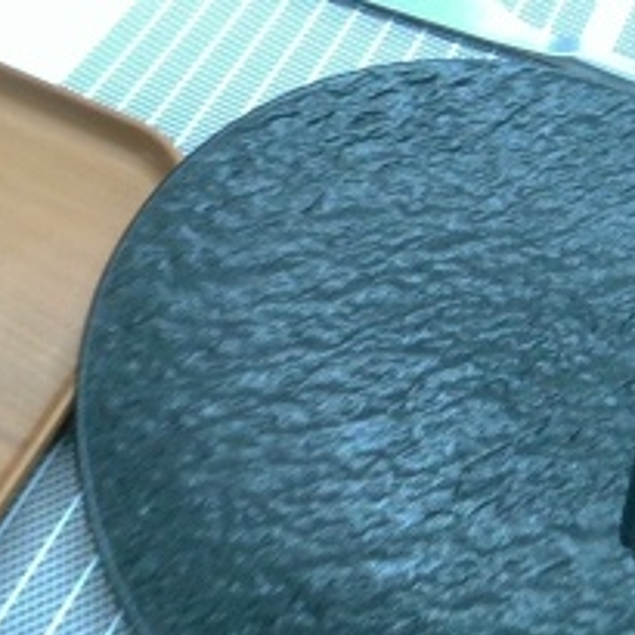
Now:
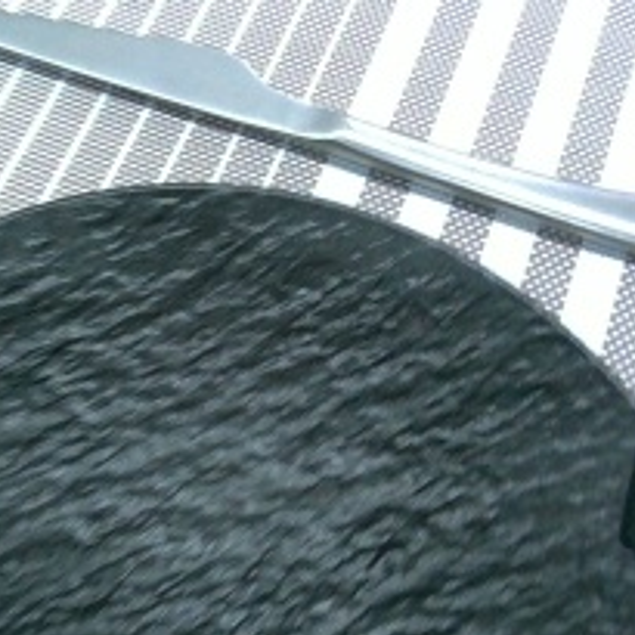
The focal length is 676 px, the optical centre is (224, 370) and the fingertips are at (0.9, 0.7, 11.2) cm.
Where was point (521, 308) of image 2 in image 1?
out of view
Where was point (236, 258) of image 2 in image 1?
[520, 114]
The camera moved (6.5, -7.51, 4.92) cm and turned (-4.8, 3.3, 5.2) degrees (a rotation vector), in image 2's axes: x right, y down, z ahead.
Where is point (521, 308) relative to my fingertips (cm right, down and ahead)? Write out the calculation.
In image 1: out of view, so can't triangulate
Depth by eye ≈ 13.8 cm
Right of the camera = (x - centre x) × depth / focal length = (521 - 224) × 13.8 / 676 = 6.1 cm
Down from the camera = (y - centre y) × depth / focal length = (308 - 370) × 13.8 / 676 = -1.3 cm
From the fingertips = (right, down, depth) - fingertips = (6.1, -1.3, 13.8) - (0.9, 0.7, 11.2) = (5.2, -2.0, 2.6) cm
Would closing now pinch that exact spot? no
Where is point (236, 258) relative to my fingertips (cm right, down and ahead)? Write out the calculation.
In image 1: (520, 114)
Lens distortion: small
Without the rotation = (520, 114) rotated by (4.8, -3.3, -5.2) degrees = (458, 29)
Shift in y = 29 - 258 = -229 px
Pixels from centre = 29 - 370 = -341 px
Depth = (focal length × move down - pixels from centre × move ahead) / shift = (676 × (-7.51) - (-341) × 4.92) / (-229) = (-5076.76 - (-1677.72)) / (-229) = -3399.04 / (-229) = 14.8 cm
Right of the camera = (x - centre x) × depth / focal length = (236 - 224) × 14.8 / 676 = 0.3 cm
Down from the camera = (y - centre y) × depth / focal length = (258 - 370) × 14.8 / 676 = -2.5 cm
From the fingertips = (right, down, depth) - fingertips = (0.3, -2.5, 14.8) - (0.9, 0.7, 11.2) = (-0.6, -3.2, 3.6) cm
Would closing now pinch that exact spot? no
